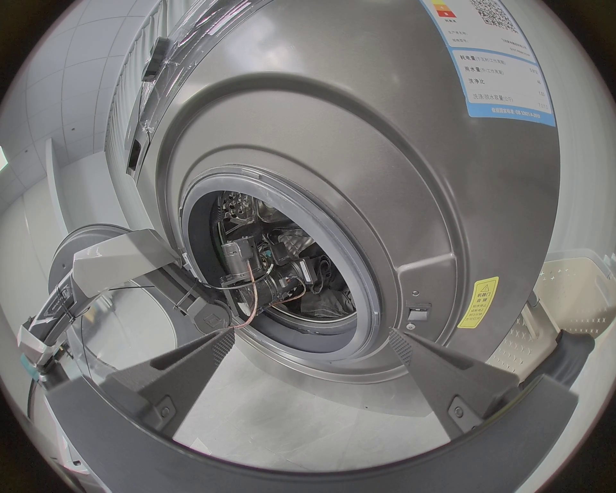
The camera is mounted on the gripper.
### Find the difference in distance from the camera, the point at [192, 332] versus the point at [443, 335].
7.6 in

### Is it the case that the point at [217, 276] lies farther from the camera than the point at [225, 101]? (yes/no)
yes

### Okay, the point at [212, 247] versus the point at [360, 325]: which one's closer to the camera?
the point at [360, 325]

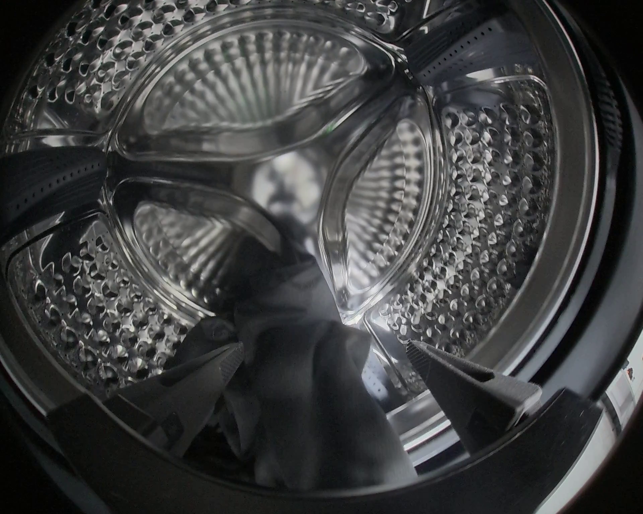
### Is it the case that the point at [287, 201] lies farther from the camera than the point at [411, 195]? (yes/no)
no

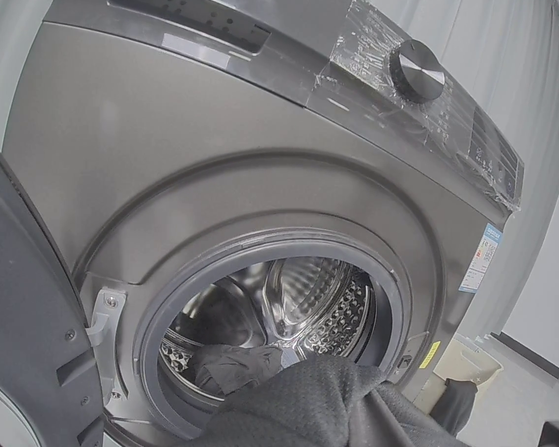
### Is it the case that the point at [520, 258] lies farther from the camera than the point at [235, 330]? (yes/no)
yes

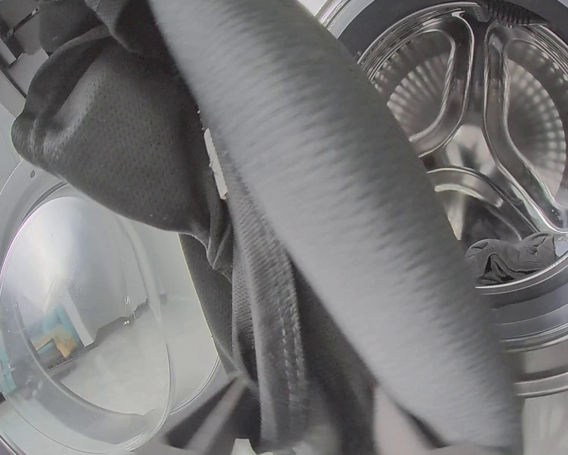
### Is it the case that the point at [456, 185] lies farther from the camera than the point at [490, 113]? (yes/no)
yes

